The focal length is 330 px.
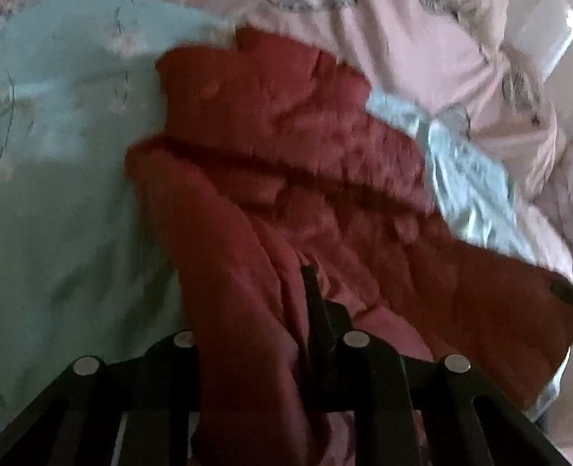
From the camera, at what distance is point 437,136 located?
73.3cm

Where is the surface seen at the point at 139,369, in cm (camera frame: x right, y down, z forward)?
(-3.6, 3.6, 7.5)

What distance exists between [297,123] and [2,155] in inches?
12.88

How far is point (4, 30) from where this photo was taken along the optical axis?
0.269 meters

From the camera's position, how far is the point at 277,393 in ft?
0.262

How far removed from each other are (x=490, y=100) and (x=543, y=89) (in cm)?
26.0

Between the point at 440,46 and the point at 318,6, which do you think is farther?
the point at 440,46

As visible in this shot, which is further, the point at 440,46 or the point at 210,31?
the point at 440,46

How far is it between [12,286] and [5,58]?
0.995 feet

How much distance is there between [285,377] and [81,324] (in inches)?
7.81

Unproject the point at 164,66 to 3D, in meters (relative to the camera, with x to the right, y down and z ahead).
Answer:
(-0.153, -0.205, 0.360)

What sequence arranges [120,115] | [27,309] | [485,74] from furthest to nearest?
1. [485,74]
2. [120,115]
3. [27,309]

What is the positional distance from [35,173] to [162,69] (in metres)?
0.208

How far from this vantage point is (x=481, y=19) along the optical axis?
0.588 meters

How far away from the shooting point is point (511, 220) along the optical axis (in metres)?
0.781

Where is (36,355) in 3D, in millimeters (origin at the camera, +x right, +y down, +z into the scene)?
(-173, 94, 176)

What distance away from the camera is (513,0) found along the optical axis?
23.57 inches

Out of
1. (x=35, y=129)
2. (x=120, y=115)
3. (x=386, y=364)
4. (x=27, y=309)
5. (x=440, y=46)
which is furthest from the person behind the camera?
(x=440, y=46)

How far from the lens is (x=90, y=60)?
33.8 cm

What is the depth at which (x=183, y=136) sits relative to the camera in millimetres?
317

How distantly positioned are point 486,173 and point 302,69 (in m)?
0.677

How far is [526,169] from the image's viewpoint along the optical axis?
0.875 m

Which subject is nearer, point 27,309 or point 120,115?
point 27,309
